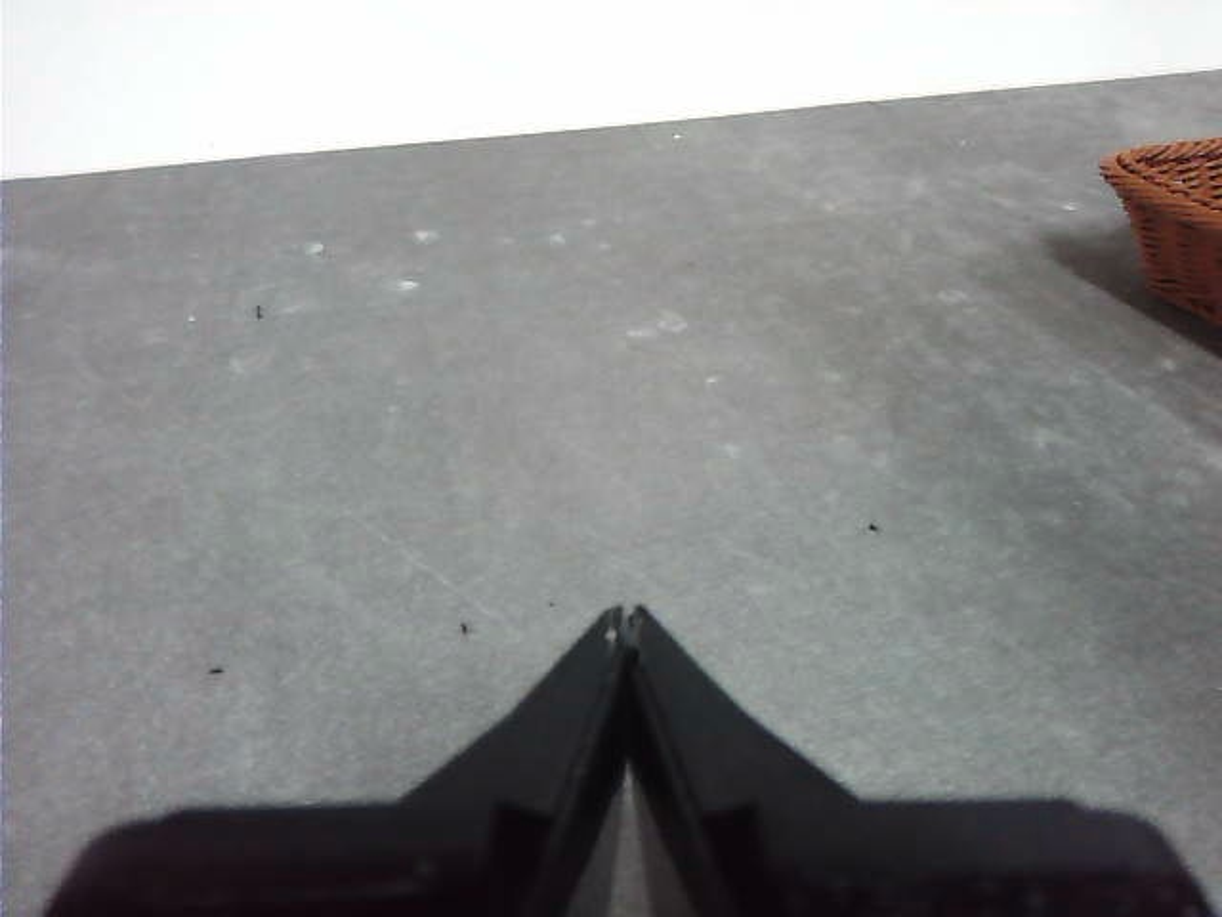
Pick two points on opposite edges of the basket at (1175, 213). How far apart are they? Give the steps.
True size ≈ 8.2 cm
Opposite edges: (1160, 144), (1160, 297)
Apparent size = 297 - 144 = 153 px
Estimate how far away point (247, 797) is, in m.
0.226
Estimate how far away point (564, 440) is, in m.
0.355
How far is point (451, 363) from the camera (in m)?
0.407
